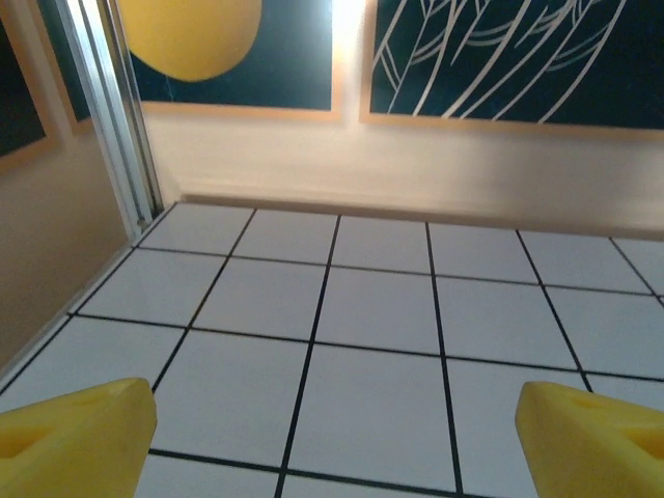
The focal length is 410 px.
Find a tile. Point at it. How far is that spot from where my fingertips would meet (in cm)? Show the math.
Where the fingertips would meet: at (336, 400), depth ≈ 9.4 cm
Tile: at (371, 422), depth ≈ 26.2 cm
Forward = object depth - fingertip depth = 26.2 - 9.4 = 16.8 cm
Right of the fingertips ≈ 2.5 cm
Down from the fingertips ≈ 7.6 cm
Total distance = √(forward² + right² + down²) = √(16.8² + 2.5² + 7.6²) = 18.6 cm
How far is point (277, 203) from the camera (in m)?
0.508
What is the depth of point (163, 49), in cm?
42.7
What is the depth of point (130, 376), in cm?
28.7
